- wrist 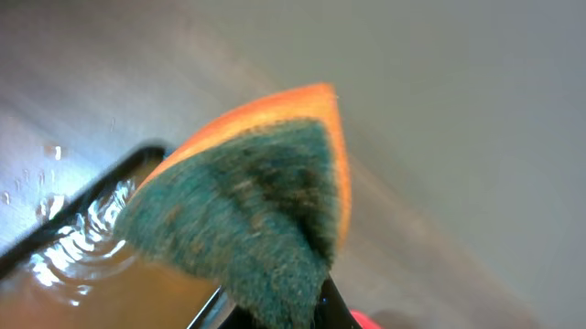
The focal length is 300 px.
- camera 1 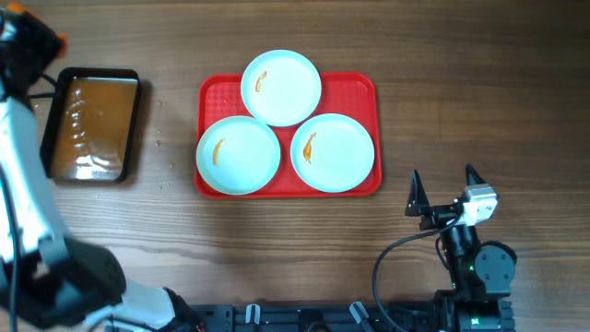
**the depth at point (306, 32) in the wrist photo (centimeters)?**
38.5

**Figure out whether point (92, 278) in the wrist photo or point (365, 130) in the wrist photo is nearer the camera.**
point (92, 278) in the wrist photo

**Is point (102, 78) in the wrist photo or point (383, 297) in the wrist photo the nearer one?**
point (102, 78) in the wrist photo

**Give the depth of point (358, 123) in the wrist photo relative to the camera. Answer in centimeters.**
45.1

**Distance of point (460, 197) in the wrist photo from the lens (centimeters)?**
45.0

